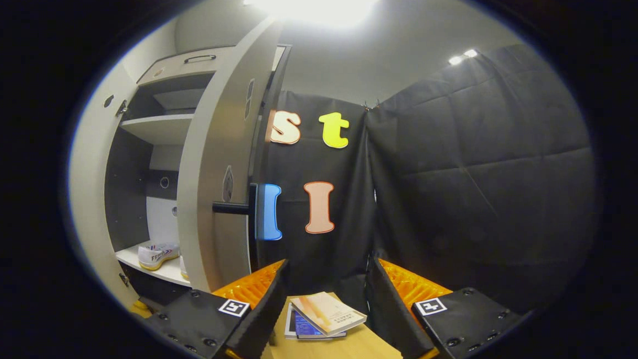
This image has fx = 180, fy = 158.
| viewer distance to the spot at [296, 116] | 0.979m |
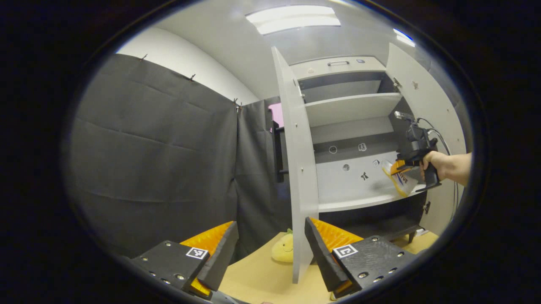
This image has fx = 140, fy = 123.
| viewer distance to the spot at [343, 62] | 0.453m |
